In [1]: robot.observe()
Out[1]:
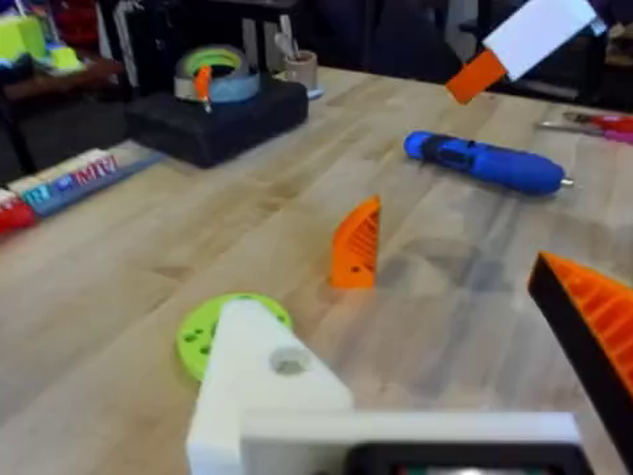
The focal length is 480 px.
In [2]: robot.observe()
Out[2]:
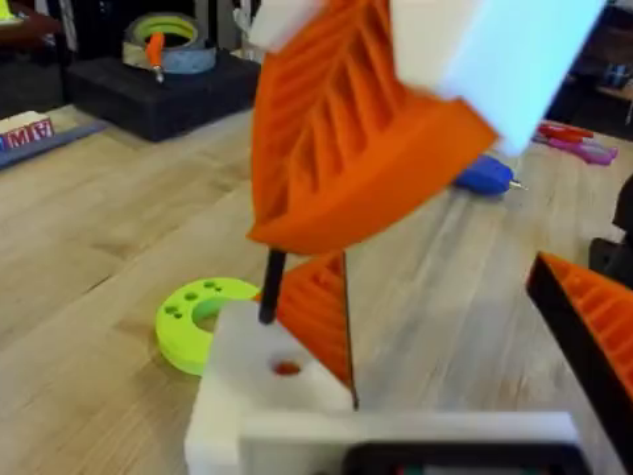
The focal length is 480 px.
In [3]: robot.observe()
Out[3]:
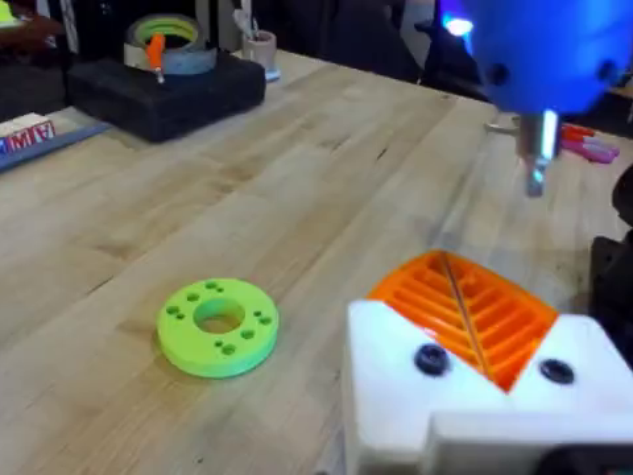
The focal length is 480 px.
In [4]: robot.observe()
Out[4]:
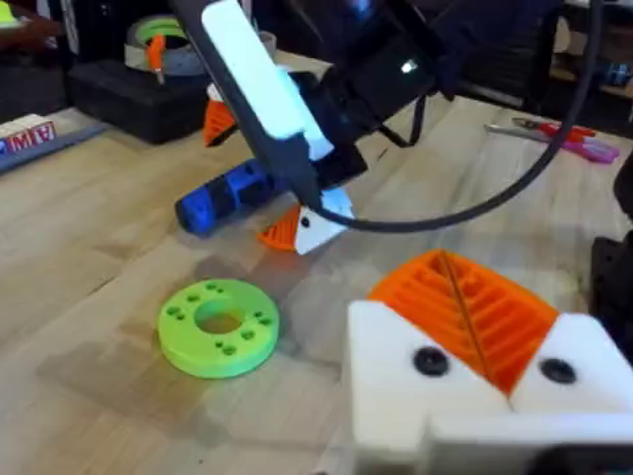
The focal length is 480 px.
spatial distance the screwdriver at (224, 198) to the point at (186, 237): 53 mm
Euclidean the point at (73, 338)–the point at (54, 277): 76 mm
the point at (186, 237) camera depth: 469 mm
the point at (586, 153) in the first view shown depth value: 684 mm
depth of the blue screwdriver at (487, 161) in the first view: 591 mm
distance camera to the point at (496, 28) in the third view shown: 121 mm
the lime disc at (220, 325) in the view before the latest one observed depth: 373 mm
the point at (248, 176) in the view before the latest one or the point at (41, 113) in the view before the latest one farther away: the point at (41, 113) in the view before the latest one
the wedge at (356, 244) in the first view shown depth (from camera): 421 mm
